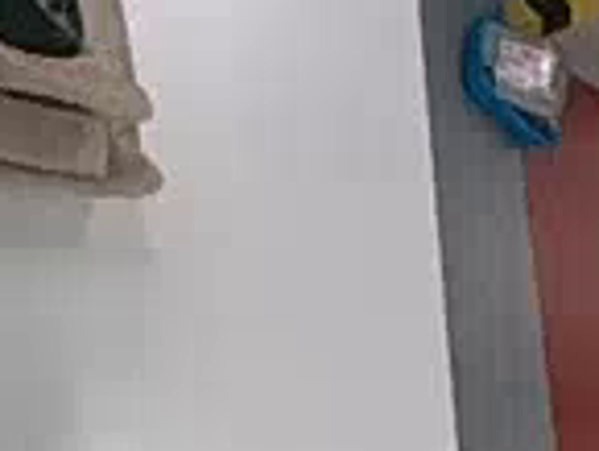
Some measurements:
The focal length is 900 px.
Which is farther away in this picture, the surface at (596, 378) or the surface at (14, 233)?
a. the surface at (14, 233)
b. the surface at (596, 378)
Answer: b
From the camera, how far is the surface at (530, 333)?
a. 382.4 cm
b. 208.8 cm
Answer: b
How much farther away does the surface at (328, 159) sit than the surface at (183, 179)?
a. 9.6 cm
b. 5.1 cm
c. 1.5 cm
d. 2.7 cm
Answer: b
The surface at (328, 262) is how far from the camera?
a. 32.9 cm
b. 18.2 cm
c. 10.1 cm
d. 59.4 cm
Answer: a
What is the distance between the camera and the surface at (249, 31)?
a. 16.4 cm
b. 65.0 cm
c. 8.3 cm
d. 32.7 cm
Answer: d
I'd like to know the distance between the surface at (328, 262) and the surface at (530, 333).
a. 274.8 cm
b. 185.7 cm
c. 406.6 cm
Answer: b
